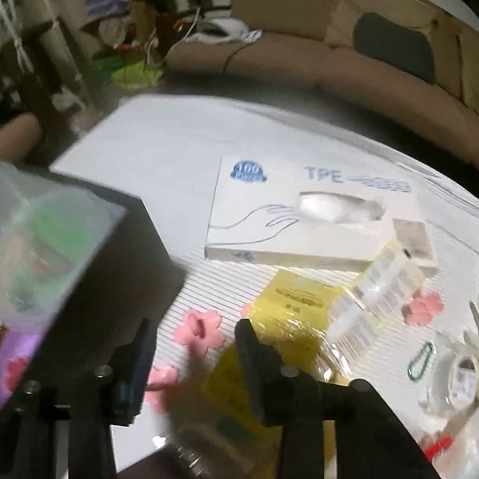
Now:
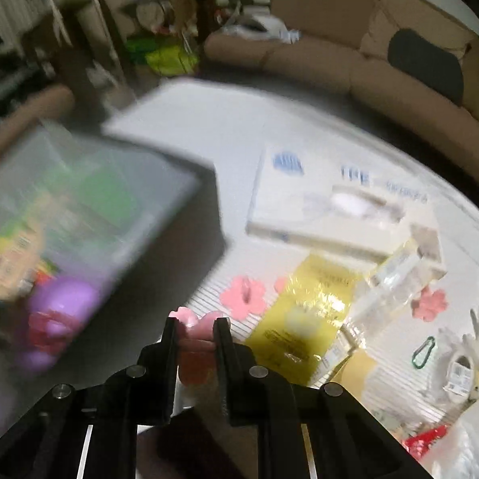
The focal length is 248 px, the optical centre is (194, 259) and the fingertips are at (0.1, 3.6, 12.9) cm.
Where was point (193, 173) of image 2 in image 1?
[121, 207]
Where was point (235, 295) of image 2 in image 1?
[190, 330]
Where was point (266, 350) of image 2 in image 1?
[225, 390]
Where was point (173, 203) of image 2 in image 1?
[105, 236]
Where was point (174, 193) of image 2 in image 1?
[106, 226]
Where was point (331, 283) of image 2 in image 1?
[302, 309]
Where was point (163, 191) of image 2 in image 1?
[95, 226]
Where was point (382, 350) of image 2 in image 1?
[371, 368]
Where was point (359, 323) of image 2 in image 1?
[339, 344]
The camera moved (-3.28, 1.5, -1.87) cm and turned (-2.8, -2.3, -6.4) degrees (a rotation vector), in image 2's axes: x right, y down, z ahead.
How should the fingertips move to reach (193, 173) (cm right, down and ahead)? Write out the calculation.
Match in image 1: (121, 207)
Lens distortion: small
Without the rotation = (121, 207) rotated by (2.8, 2.3, 6.4) degrees = (138, 188)
Shift in x = 138 - 193 = -55 px
Pixels from centre = 138 - 194 = -56 px
Depth = (focal length × move right - pixels from centre × move ahead) / shift = (248 × (-3.28) - (-56) × (-1.87)) / (-55) = (-813.44 - 104.72) / (-55) = -918.16 / (-55) = 16.7 cm
Right of the camera ≈ -0.1 cm
Down from the camera ≈ -6.1 cm
Offset = (right, down, depth) - fingertips = (-0.1, -6.1, 16.7) - (0.1, 3.6, 12.9) = (-0.2, -9.7, 3.8) cm
Between the fingers? no
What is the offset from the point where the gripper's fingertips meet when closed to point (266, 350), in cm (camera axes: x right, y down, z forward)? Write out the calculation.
Match in image 1: (225, 390)
Lens distortion: too large to triangulate
Depth by eye ≈ 16.3 cm
Right of the camera ≈ 5.1 cm
Down from the camera ≈ 6.5 cm
Offset = (right, down, depth) - fingertips = (5.1, 6.5, 16.3) - (0.1, 3.6, 12.9) = (5.0, 2.9, 3.4) cm
Between the fingers? no
